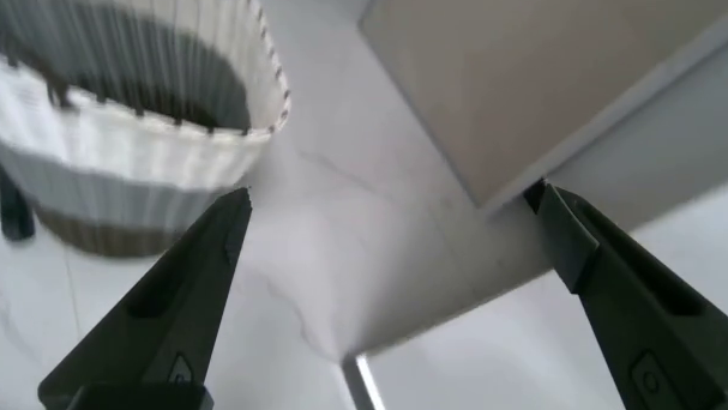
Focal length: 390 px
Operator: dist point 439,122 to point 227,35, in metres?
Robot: 0.724
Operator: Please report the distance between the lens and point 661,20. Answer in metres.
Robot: 0.731
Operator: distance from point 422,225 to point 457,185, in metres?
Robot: 0.209
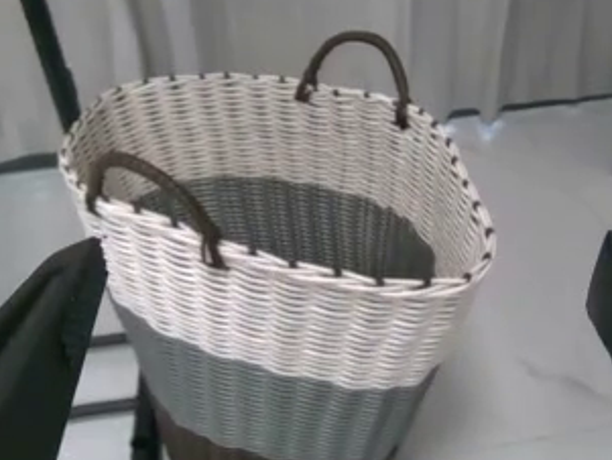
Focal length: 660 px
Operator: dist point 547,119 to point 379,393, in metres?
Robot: 1.173
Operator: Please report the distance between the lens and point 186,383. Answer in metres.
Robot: 0.673
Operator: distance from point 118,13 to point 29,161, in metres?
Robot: 0.435
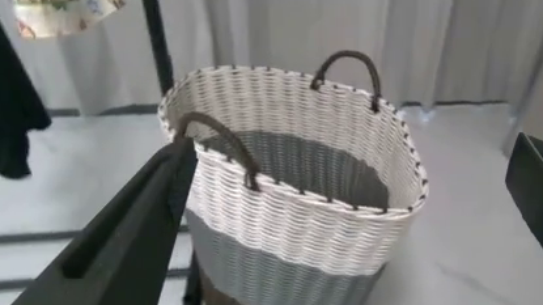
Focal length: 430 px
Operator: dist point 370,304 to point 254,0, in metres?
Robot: 0.971
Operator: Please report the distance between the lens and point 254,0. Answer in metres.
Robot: 1.360
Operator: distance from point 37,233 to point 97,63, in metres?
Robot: 0.652
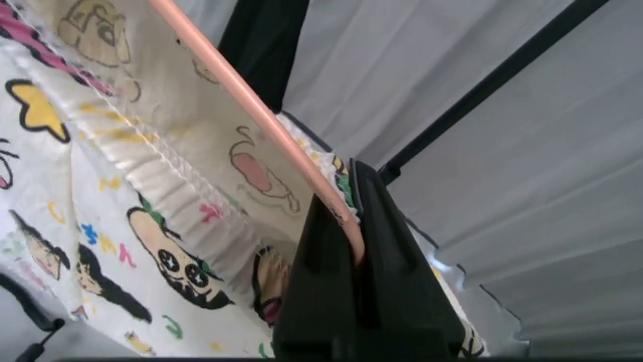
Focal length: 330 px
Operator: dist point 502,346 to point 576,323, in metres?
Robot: 0.318
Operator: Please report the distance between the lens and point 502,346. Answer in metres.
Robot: 1.487
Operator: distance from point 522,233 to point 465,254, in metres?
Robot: 0.291
